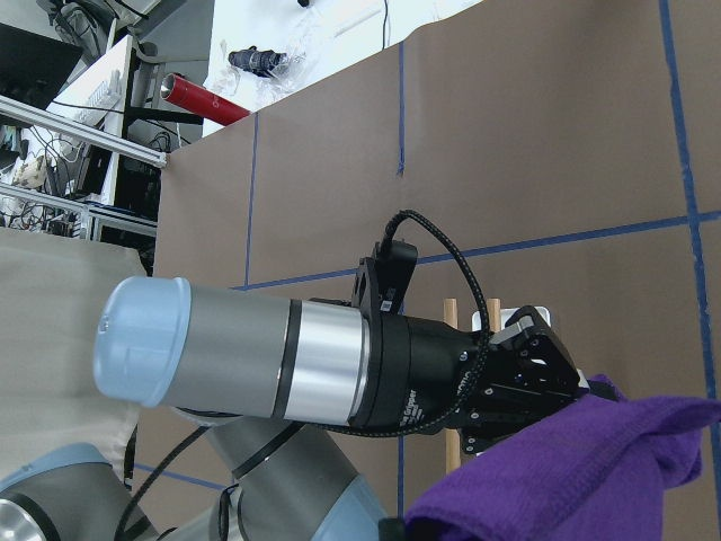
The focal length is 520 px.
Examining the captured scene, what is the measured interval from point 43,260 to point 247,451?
160.4cm

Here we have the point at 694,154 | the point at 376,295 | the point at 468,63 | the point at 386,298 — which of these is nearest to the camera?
the point at 376,295

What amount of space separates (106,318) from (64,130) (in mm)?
1139

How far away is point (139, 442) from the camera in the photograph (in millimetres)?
1278

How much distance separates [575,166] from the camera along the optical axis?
68.1 cm

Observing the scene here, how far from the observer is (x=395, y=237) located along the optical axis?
85.6cm

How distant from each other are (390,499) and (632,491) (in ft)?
2.00

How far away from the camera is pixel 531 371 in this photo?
0.34 metres

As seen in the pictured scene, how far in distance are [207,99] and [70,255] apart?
87.6cm

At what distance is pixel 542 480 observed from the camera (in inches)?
8.08

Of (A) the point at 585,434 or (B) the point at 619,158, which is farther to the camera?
(B) the point at 619,158

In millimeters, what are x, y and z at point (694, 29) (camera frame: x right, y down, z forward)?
(393, -282, 612)

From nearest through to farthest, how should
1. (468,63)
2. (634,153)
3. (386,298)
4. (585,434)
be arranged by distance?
1. (585,434)
2. (386,298)
3. (634,153)
4. (468,63)

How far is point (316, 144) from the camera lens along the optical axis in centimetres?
102.4

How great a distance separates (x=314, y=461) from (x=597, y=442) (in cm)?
22.1

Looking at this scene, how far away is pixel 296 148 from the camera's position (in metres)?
1.06

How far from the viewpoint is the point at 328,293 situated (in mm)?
936

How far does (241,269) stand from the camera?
111.6cm

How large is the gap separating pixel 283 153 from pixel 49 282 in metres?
1.06

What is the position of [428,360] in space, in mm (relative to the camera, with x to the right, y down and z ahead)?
(43, 59, 338)

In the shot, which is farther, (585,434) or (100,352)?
(100,352)

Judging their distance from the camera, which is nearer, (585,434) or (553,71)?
(585,434)

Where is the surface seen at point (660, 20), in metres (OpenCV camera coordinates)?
(0.368, -0.306, 0.639)
